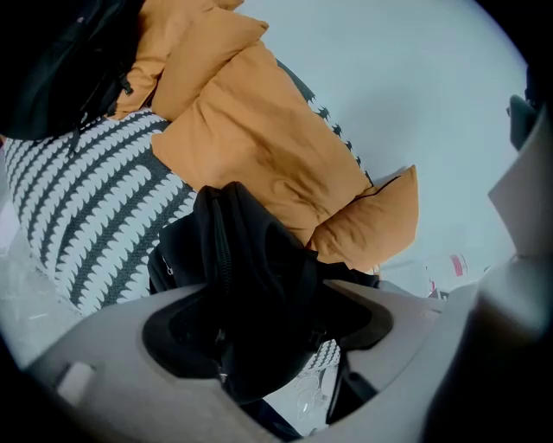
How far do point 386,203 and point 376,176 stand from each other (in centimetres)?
13.6

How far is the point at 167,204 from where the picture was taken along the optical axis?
0.226 metres

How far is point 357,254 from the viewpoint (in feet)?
1.557

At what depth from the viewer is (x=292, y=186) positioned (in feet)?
0.983

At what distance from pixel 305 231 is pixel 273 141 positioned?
0.259 metres

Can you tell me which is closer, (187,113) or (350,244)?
(187,113)

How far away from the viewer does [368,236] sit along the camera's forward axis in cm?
43.4

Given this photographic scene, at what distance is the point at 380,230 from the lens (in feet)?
1.373

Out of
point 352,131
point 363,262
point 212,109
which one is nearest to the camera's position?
point 212,109

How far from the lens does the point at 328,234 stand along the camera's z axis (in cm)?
45.3

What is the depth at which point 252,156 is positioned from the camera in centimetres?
25.9

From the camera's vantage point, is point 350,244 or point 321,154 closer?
point 321,154

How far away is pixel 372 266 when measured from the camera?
524mm

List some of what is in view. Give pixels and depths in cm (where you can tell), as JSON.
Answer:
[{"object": "backpack", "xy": [251, 259]}, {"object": "orange cushions", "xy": [251, 130], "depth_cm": 23.3}]

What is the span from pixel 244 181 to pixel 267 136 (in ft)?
0.340

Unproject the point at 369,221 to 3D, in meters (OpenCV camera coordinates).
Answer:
(0.331, 0.000, 0.415)

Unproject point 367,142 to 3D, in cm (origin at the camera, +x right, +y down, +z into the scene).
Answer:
(32.2, -28.2, 37.1)

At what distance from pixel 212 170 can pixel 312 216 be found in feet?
0.924
